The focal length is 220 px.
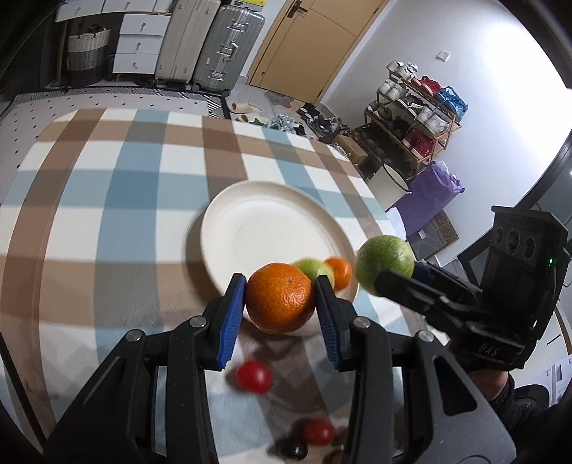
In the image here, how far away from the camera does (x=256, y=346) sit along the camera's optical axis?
181 mm

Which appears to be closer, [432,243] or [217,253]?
[217,253]

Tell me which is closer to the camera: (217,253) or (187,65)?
(217,253)

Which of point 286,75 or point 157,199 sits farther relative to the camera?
point 286,75

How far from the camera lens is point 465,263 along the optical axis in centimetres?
152.6

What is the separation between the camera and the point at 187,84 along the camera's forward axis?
51.03 inches

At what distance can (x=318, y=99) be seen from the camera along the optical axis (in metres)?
2.281

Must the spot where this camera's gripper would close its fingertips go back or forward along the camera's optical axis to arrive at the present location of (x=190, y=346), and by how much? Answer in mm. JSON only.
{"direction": "back", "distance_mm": 67}

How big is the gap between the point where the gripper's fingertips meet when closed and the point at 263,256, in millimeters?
115

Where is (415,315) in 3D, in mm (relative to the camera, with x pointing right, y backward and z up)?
(236, -307, -161)

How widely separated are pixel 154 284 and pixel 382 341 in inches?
7.33

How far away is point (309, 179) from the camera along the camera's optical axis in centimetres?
39.5

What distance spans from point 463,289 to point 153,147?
413 millimetres

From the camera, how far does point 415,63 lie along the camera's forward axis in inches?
49.99

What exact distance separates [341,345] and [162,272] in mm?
174

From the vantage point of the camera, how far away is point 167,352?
6.4cm

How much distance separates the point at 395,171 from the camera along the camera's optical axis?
1.325 meters

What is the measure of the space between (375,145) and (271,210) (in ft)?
5.017

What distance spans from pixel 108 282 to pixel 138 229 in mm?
66

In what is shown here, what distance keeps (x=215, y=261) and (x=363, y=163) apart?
1.619 m

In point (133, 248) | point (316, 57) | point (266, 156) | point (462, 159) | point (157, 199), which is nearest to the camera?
point (133, 248)

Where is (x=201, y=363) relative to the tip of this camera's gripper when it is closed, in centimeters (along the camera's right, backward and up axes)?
(-2.8, 6.7, -1.5)

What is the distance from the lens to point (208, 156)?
1.015ft

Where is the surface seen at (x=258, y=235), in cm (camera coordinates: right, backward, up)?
(-2.5, -25.8, -1.4)

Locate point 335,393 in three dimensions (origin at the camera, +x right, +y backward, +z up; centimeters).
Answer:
(5.9, -17.7, -18.0)

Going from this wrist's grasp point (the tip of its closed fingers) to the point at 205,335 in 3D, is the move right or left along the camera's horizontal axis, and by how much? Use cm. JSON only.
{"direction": "left", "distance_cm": 2.9}

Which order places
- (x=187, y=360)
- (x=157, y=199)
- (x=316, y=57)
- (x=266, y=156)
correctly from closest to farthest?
(x=187, y=360) → (x=157, y=199) → (x=266, y=156) → (x=316, y=57)
